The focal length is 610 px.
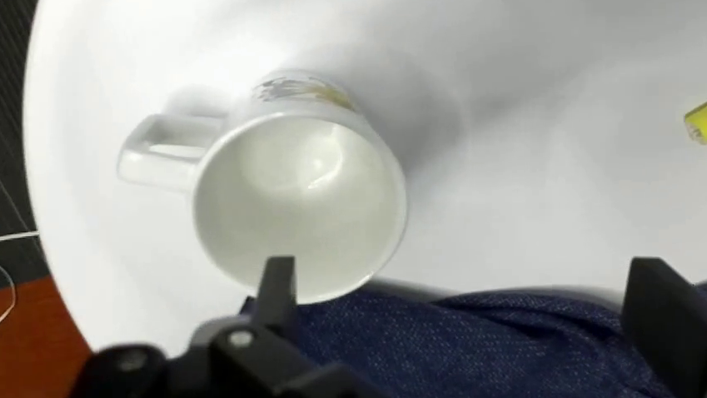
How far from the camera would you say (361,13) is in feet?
1.020

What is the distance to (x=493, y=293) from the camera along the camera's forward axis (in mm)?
401

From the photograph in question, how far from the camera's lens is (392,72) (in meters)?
0.327

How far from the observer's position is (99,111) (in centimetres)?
31.7

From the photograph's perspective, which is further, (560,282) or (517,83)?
(560,282)

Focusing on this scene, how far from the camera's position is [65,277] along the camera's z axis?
1.186 ft

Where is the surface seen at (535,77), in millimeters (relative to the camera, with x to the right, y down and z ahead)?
(100, -67, 338)

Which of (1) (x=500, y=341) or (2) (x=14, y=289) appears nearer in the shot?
(1) (x=500, y=341)

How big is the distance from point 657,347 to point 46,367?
129.7 cm

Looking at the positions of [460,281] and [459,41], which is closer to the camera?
[459,41]

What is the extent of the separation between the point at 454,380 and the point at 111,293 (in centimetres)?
21.6

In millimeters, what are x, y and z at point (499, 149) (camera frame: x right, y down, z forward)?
(84, -29, 356)

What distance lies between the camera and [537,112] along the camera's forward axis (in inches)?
13.67

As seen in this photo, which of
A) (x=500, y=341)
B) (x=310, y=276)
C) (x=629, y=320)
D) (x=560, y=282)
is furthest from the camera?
(x=560, y=282)

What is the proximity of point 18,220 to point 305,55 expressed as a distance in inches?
37.03

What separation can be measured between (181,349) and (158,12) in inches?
8.17

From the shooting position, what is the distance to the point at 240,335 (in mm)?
114

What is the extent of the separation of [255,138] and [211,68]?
4.4 centimetres

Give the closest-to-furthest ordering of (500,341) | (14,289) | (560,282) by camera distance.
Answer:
(500,341) < (560,282) < (14,289)

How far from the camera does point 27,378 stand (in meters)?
1.210

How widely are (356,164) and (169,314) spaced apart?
0.495ft

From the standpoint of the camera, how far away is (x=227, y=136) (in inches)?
9.20

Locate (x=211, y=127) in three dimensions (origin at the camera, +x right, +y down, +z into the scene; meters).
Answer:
(-0.073, -0.037, 0.316)
